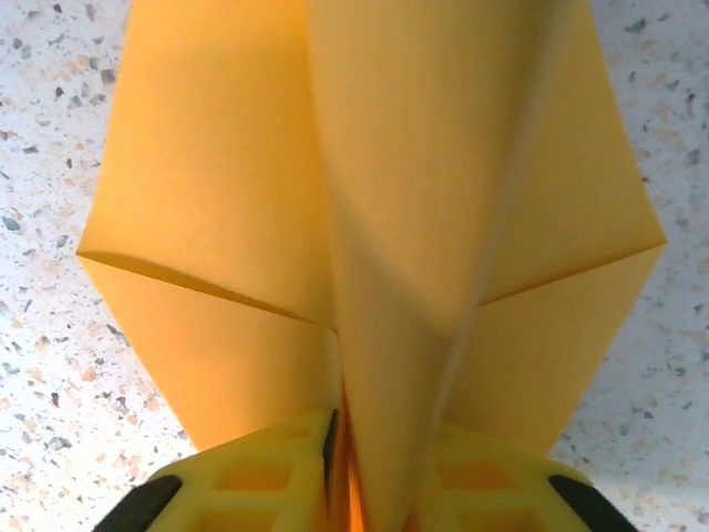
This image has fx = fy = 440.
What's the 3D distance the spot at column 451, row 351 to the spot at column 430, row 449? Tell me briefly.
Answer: That's roughly 18 mm.
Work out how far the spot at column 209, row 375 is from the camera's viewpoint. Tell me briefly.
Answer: I'd estimate 91 mm.
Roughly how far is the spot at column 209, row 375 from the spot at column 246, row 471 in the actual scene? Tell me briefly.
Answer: They're about 27 mm apart.
